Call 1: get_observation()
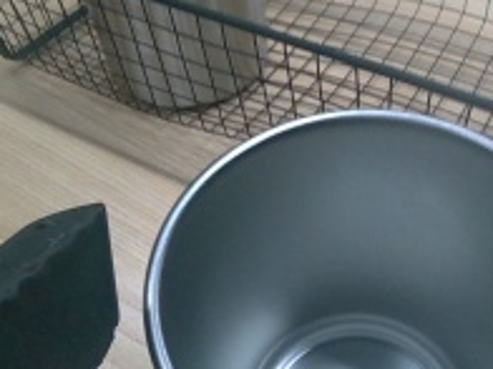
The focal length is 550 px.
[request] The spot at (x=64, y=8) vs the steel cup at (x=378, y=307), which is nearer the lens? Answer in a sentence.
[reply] The steel cup at (x=378, y=307) is closer.
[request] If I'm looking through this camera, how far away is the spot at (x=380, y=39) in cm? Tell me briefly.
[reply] Approximately 31.4 centimetres.
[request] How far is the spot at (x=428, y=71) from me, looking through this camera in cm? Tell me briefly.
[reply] 29.1 centimetres or so.
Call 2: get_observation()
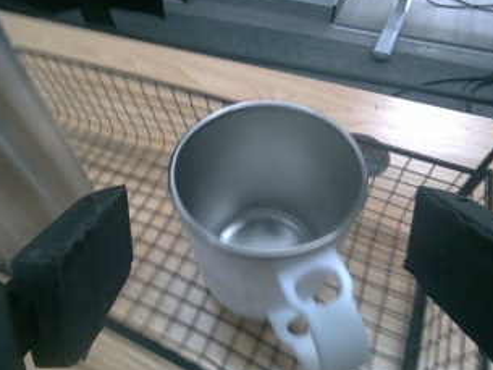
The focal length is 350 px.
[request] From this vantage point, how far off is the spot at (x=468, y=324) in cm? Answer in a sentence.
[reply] The spot at (x=468, y=324) sits about 7.6 centimetres away.
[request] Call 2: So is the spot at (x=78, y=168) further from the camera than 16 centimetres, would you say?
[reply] yes
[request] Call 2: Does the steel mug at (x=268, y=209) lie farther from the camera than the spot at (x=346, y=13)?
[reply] no
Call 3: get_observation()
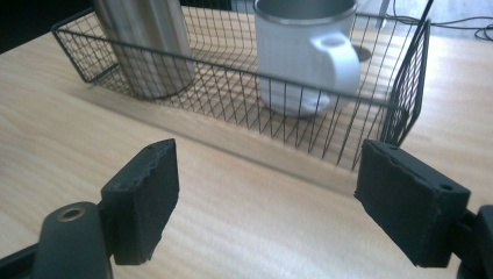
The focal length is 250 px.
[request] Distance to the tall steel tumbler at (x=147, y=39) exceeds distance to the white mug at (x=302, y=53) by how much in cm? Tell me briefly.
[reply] Around 6.3 centimetres, I think.
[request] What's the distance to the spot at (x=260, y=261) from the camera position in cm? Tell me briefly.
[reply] 17.4 centimetres.
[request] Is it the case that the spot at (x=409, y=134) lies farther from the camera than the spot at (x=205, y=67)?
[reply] no
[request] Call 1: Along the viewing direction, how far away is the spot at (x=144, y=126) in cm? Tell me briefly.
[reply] Roughly 28.7 centimetres.
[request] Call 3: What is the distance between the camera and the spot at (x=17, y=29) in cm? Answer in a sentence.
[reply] It's about 74.1 centimetres away.
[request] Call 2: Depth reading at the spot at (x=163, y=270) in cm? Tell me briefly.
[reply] 23.5 centimetres, roughly.
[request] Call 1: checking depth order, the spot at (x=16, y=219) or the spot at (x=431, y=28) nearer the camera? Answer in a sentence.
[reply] That would be the spot at (x=16, y=219).
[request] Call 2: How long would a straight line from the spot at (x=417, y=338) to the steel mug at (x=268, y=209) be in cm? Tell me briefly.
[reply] ~11.4 centimetres
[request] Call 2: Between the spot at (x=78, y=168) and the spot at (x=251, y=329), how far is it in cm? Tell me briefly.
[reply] ~15.8 centimetres
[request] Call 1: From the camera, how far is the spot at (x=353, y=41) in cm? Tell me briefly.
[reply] Close to 31.5 centimetres.
